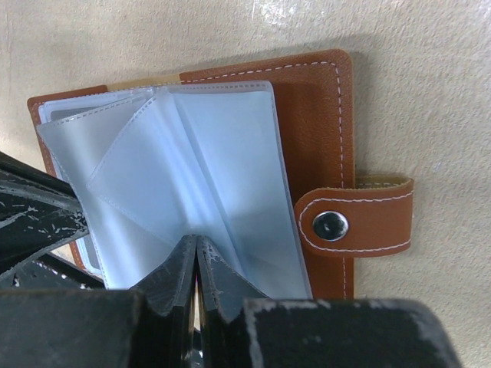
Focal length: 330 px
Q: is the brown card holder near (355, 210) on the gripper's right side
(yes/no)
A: Yes.
